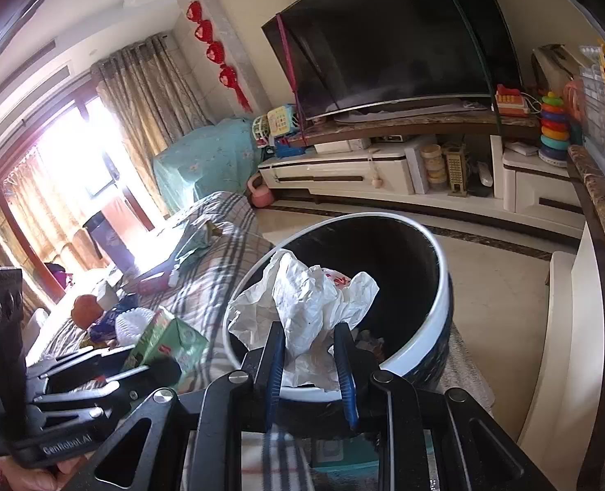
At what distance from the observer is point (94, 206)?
2.714 metres

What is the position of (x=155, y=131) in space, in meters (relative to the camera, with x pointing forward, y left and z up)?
(2.038, 1.470, 1.171)

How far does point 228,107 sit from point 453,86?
2.044m

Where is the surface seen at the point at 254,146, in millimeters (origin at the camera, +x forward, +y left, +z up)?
(1744, 356, 732)

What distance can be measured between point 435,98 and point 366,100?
1.186ft

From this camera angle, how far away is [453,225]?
90.8 centimetres

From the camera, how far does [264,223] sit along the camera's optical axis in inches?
65.11

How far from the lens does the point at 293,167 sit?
147.1cm

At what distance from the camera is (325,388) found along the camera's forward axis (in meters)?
0.116

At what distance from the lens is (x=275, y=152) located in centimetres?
166.0

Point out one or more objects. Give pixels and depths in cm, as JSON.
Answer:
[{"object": "carton", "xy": [171, 343], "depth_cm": 14.5}, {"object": "paper", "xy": [310, 302], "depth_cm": 11.3}]

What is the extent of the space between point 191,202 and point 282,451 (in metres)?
1.849

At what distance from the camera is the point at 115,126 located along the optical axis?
1733mm

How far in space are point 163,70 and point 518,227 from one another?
3.110 metres

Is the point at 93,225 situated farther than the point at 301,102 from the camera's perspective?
No

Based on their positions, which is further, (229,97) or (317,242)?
(229,97)

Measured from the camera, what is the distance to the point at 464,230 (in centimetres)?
85.7
